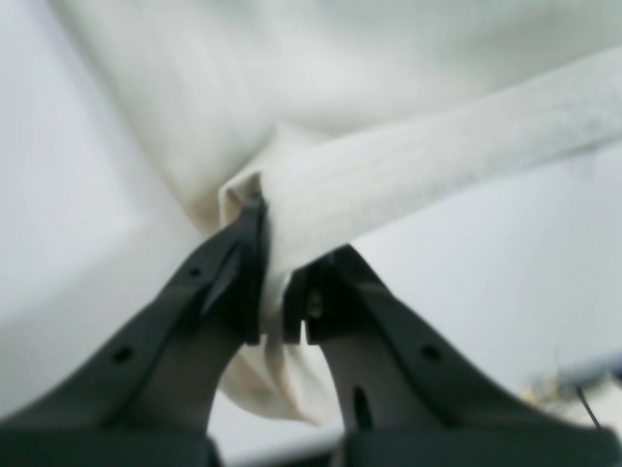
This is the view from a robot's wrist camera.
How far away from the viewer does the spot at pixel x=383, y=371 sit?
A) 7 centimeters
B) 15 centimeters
A

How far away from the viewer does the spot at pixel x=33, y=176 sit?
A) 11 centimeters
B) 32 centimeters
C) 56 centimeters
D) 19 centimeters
D

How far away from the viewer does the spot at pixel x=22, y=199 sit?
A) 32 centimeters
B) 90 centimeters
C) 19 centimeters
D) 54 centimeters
C

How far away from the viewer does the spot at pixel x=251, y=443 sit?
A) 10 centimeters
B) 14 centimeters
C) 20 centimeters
C

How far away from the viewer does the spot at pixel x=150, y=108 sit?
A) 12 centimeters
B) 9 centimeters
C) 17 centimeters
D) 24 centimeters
C

